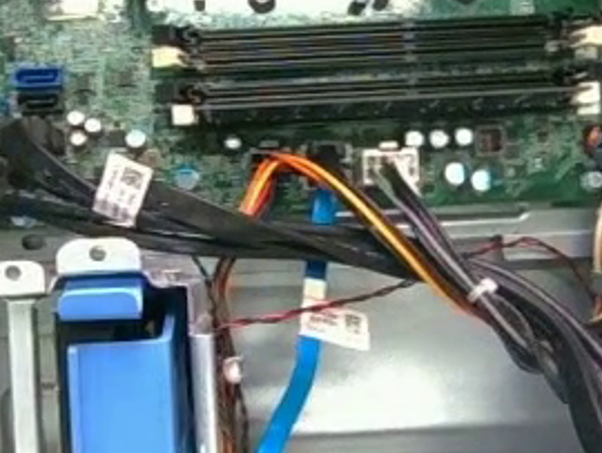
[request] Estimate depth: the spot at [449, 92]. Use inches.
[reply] 12.7 inches.
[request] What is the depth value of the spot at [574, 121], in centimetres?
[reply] About 33.9 centimetres.
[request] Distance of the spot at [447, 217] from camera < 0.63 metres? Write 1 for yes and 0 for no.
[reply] 1
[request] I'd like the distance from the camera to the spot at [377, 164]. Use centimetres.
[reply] 30.8 centimetres from the camera.
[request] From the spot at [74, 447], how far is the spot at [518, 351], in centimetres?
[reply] Around 14.9 centimetres.
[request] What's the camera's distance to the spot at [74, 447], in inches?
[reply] Maybe 7.0 inches.
